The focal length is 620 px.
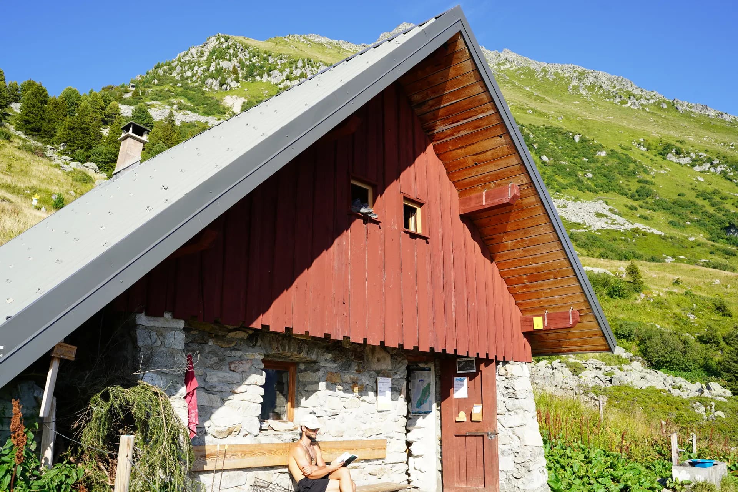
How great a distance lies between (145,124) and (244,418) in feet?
147

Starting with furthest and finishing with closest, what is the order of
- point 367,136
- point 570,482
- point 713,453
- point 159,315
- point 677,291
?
point 677,291, point 713,453, point 570,482, point 367,136, point 159,315

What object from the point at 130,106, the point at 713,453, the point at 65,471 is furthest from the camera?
the point at 130,106

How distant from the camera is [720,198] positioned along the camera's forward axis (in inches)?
2687

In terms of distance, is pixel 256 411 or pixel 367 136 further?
pixel 367 136

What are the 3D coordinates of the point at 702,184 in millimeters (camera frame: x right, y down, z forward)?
(39781, -7306, 73375)

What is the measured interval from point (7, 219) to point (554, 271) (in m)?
14.6

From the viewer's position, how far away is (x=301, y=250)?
6.94 m

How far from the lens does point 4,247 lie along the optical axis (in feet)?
25.4

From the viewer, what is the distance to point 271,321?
6.39m

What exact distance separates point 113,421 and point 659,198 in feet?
228

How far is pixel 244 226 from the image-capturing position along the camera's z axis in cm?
643

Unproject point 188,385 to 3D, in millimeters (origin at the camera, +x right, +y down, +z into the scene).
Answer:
(-1691, 1303, 5758)

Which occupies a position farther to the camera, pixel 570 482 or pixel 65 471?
pixel 570 482

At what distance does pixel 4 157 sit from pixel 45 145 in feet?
29.3

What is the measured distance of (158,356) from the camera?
18.3ft

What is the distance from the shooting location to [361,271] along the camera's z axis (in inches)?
301

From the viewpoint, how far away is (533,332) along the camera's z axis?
34.2 ft

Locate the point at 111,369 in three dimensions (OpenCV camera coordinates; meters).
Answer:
(-2.31, 1.11, 5.53)

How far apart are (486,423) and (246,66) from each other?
76431 mm

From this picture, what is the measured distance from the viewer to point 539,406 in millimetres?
14398

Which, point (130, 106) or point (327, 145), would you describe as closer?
point (327, 145)

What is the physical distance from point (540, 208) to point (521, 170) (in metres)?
0.67
